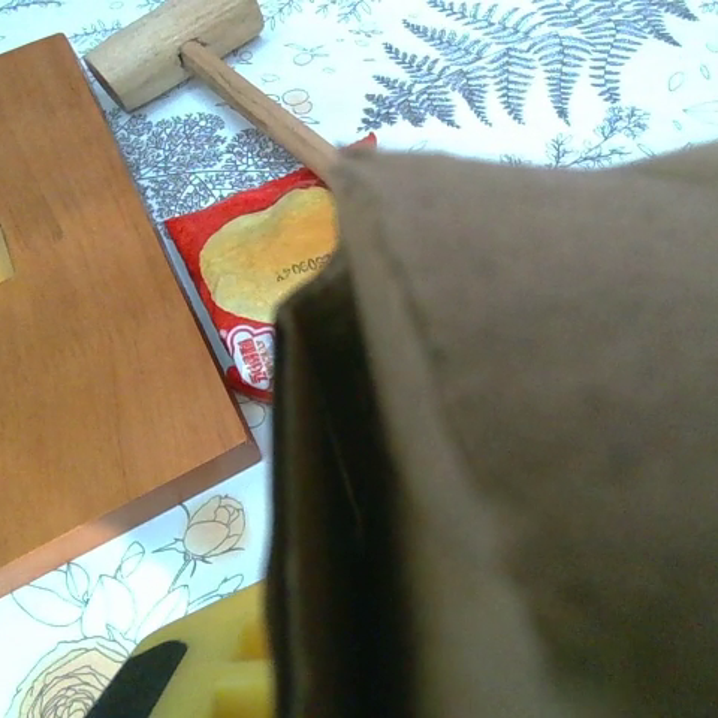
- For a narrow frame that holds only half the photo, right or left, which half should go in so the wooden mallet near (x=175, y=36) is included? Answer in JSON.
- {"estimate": "left"}
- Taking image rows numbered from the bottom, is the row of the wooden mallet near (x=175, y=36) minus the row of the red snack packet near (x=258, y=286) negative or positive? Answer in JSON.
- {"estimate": "positive"}
